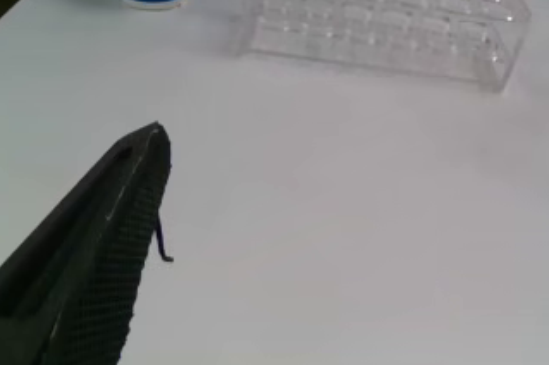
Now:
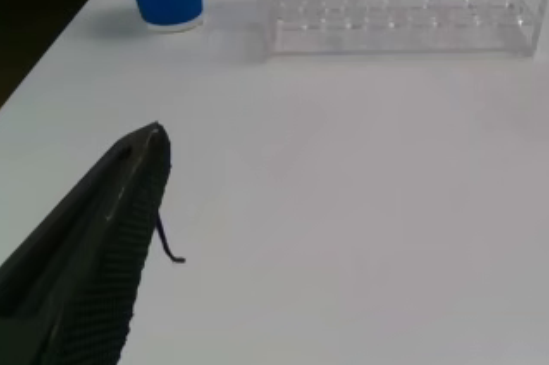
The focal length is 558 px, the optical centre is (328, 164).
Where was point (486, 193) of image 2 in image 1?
[442, 222]
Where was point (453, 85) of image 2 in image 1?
[423, 109]
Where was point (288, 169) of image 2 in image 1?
[252, 170]
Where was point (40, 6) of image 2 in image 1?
out of view
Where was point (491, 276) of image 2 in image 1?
[438, 304]
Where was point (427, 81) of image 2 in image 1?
[398, 102]
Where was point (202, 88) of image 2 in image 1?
[173, 73]
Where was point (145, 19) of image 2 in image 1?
out of view
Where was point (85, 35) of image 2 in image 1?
out of view
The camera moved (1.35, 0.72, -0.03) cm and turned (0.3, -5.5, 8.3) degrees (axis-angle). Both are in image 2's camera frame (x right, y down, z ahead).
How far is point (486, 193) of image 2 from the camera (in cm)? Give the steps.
Same point in image 1: (442, 222)
Lens distortion: small
Corrected for the turn = (442, 222) rotated by (-0.3, 5.5, -8.3) degrees = (507, 205)
Disparity in x = 507 - 486 = 21 px
Pixels from centre = 507 - 328 = 179 px
Depth = (focal length × move right - pixels from centre × move ahead) / disparity = (558 × 1.35 - 179 × (-0.03)) / 21 = (753.3 - (-5.37)) / 21 = 758.67 / 21 = 36.1 cm
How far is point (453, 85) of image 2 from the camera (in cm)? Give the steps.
Same point in image 1: (423, 109)
Lens distortion: small
Corrected for the turn = (423, 109) rotated by (-0.3, 5.5, -8.3) degrees = (470, 94)
Disparity in x = 470 - 453 = 17 px
Pixels from centre = 470 - 328 = 142 px
Depth = (focal length × move right - pixels from centre × move ahead) / disparity = (558 × 1.35 - 142 × (-0.03)) / 17 = (753.3 - (-4.26)) / 17 = 757.56 / 17 = 44.6 cm
